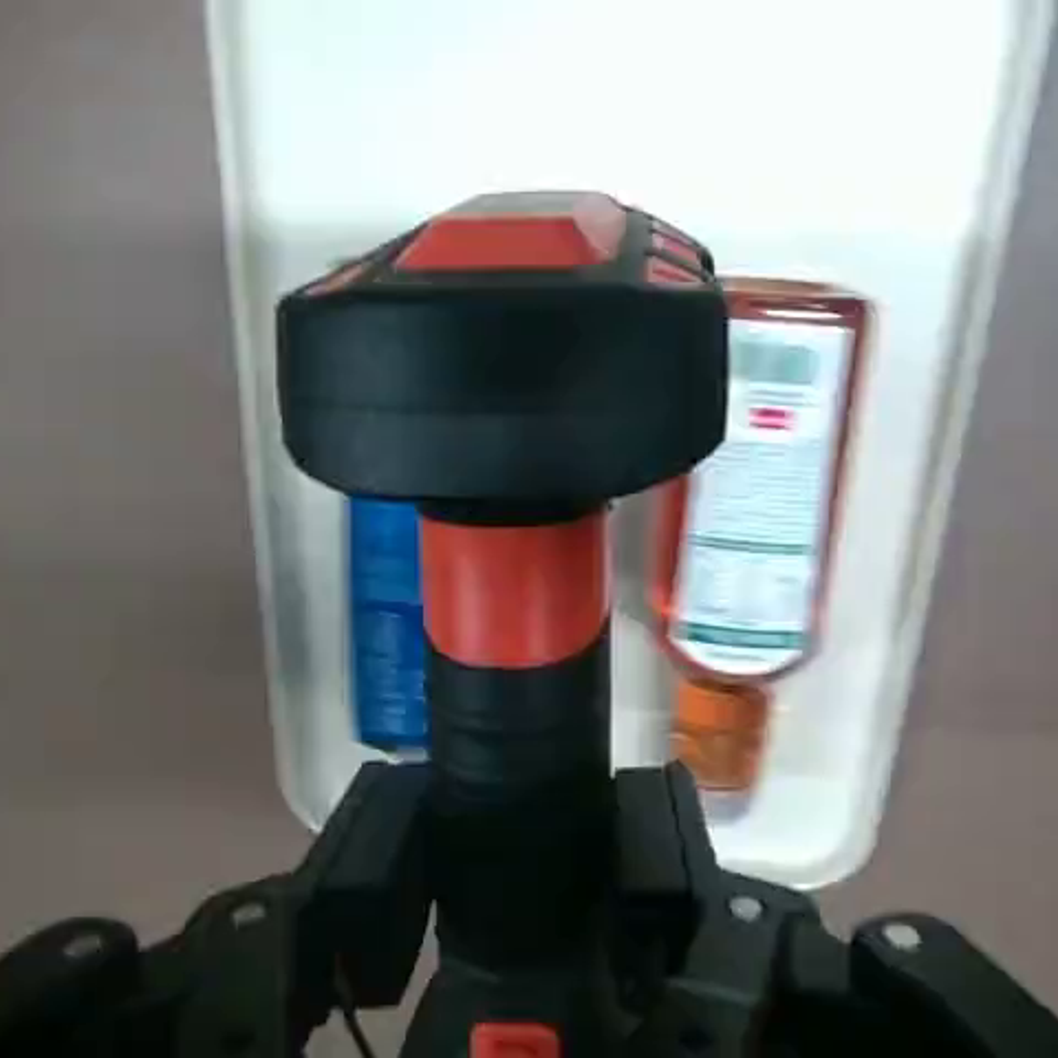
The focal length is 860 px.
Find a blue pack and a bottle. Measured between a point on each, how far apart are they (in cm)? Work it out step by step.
Blue pack: at (384, 563), depth ≈ 29.2 cm
Bottle: at (746, 527), depth ≈ 27.2 cm
Difference in the image plane ≈ 12.0 cm
Depth difference = 29.2 - 27.2 = 2.0 cm
Distance = sqrt(difference in the image plane^2 + depth difference^2) = sqrt(12.0^2 + 2.0^2) = 12.2 cm
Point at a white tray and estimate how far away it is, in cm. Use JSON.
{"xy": [840, 142], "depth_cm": 28.3}
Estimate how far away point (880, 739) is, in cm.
36.3
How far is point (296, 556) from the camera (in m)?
0.358
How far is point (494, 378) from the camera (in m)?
0.086
